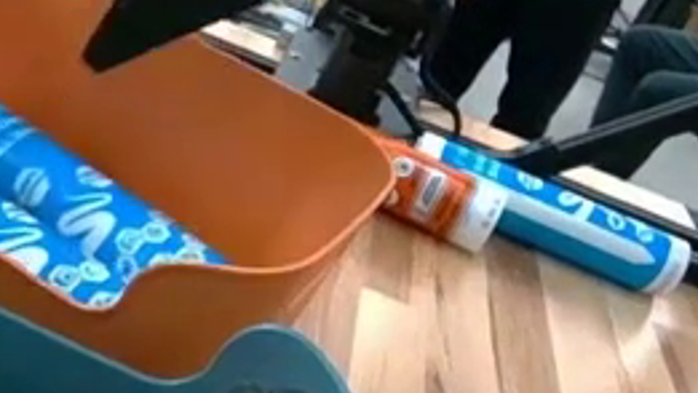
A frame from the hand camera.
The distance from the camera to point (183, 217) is 51.4 cm.
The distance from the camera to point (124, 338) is 30.9 cm.
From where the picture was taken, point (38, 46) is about 51.4 cm away.
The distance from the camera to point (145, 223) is 44.3 cm.
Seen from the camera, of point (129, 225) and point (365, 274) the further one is point (365, 274).
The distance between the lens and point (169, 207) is 51.5 cm.
